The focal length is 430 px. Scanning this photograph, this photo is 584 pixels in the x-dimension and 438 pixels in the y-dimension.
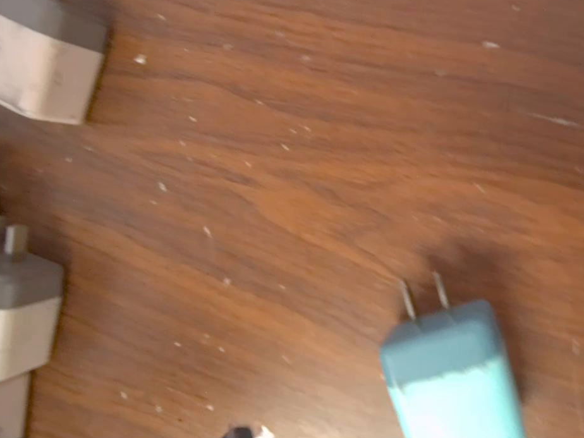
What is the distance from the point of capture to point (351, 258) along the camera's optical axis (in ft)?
0.548

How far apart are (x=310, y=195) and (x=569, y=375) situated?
0.116 meters

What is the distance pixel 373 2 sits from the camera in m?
0.157

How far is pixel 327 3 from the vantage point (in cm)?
16.6

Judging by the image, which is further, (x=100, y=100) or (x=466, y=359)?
(x=100, y=100)

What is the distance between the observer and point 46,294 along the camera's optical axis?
0.221 meters

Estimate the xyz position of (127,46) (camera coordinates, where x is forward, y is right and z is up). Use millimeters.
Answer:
(207, -66, 69)

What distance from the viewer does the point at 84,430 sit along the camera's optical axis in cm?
23.1

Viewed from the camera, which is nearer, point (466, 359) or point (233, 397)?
point (466, 359)

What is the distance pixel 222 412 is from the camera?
0.198 metres

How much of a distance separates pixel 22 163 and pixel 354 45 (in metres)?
0.166

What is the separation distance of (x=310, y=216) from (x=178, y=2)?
10.1 cm

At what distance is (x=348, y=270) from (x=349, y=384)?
43mm

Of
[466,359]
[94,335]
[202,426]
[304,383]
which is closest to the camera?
[466,359]

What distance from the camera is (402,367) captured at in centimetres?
13.4

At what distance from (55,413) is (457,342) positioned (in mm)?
198

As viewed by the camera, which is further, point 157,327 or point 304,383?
point 157,327

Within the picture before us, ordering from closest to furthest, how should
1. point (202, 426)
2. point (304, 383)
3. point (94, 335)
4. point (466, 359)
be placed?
point (466, 359)
point (304, 383)
point (202, 426)
point (94, 335)

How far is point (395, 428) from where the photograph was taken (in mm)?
164

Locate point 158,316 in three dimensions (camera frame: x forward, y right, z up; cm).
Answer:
(20.9, -5.4, -4.0)

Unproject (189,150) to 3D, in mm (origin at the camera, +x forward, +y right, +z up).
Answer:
(197, -40, 27)

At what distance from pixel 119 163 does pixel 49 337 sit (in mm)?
81

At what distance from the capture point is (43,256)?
23.4 cm
